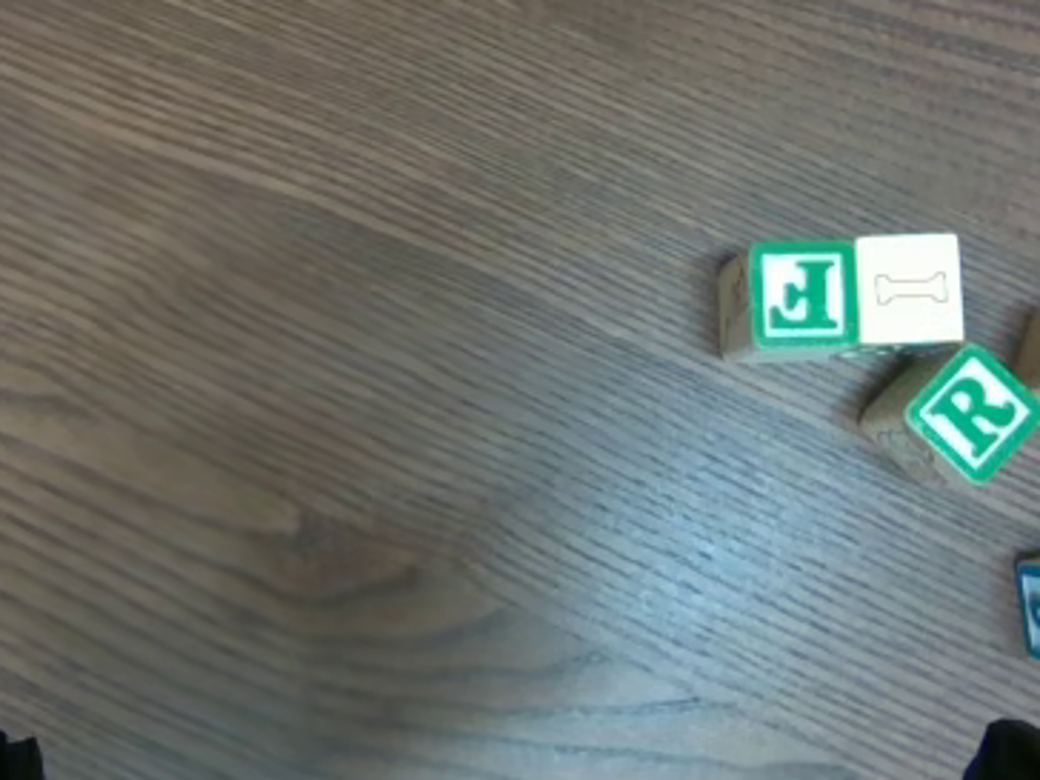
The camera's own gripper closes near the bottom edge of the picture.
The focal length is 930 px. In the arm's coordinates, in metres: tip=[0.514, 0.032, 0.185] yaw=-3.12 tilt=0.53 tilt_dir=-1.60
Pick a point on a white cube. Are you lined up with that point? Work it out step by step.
White cube: at (910, 292)
Spot straight below the gripper: (441, 601)
Gap right in the image: about 0.129 m
Gap up in the image: about 0.088 m
Image right, in the arm's axes = (cos(yaw), sin(yaw)) = (cos(-3.12), sin(-3.12)) = (-1.000, -0.022)
Image up, in the arm's axes = (-sin(yaw), cos(yaw)) = (0.022, -1.000)
Move = gap right * image right + gap up * image up = 0.129 * (-1.000, -0.022) + 0.088 * (0.022, -1.000) = (-0.127, -0.091) m
New position = tip + move = (0.514, 0.032) + (-0.127, -0.091) = (0.387, -0.059) m
Distance to move = sqrt((-0.127)^2 + (-0.091)^2) = 0.156 m
Lined up (within 0.02 m)? 0.156 >= 0.02, so no
